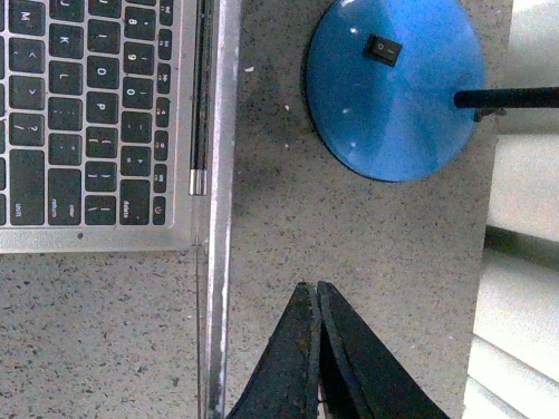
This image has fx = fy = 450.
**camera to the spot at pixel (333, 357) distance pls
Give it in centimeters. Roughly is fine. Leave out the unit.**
8

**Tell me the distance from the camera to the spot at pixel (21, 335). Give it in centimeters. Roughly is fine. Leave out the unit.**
25

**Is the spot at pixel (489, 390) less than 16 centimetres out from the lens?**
no

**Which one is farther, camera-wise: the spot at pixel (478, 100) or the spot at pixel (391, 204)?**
spot at pixel (391, 204)

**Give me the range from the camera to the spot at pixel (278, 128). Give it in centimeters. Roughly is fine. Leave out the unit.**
29

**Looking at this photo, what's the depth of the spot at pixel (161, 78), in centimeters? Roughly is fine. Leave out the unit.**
25

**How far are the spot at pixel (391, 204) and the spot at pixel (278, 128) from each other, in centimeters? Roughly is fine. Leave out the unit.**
11

